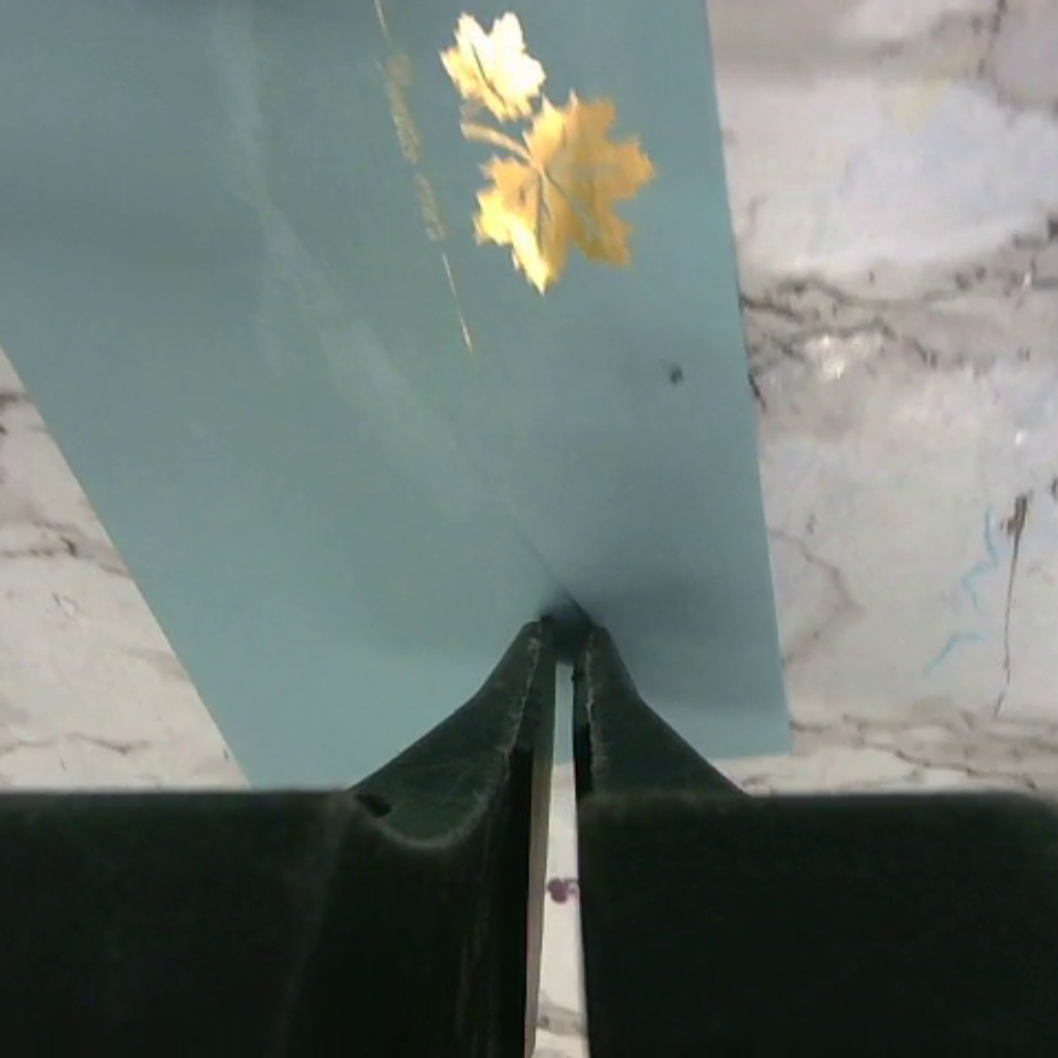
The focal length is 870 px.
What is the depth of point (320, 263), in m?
0.120
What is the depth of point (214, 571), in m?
0.151
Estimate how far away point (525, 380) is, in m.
0.126
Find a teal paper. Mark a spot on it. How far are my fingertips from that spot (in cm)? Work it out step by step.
Where the fingertips would meet: pixel (574, 648), depth ≈ 14.9 cm
Teal paper: pixel (168, 188), depth ≈ 11.7 cm
Forward = object depth − fingertip depth = 11.7 − 14.9 = -3.2 cm
Right of the fingertips ≈ -5.4 cm
Down from the fingertips ≈ -6.7 cm
Straight-line distance = √(forward² + right² + down²) = √((-3.2)² + (-5.4)² + (-6.7)²) = 9.2 cm
